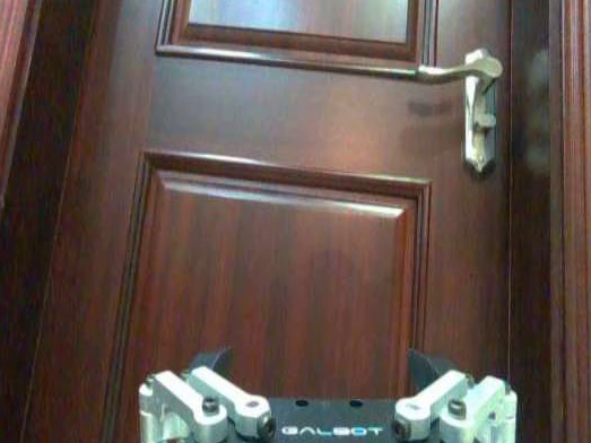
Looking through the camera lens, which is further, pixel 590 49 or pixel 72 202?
pixel 72 202

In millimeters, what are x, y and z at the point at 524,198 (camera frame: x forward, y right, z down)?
(484, 308, -23)

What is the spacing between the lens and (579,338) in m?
0.39

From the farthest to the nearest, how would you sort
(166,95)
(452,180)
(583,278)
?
(166,95) > (452,180) > (583,278)

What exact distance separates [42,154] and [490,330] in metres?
0.65

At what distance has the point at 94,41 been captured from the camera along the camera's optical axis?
59.8 cm

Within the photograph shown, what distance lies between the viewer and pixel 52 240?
54.0cm

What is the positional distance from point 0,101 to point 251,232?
1.114ft

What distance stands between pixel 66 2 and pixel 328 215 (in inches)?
17.74

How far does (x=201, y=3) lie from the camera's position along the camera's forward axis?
0.60 meters

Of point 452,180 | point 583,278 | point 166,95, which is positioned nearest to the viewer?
point 583,278

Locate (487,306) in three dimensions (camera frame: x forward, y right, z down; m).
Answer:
(0.505, 0.270, 0.090)

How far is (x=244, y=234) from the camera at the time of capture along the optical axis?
54.0cm

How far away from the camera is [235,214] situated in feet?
1.79

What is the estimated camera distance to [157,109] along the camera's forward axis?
577mm

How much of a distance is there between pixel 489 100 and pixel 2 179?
26.13 inches

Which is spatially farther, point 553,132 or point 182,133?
point 182,133

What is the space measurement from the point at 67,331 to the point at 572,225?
0.67 meters

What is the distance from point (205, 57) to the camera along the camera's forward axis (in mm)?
588

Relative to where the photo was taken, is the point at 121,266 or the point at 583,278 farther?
the point at 121,266

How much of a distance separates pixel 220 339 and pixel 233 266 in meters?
0.08

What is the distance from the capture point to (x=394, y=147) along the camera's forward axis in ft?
1.80

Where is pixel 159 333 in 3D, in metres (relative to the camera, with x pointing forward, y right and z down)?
(0.523, -0.194, 0.121)
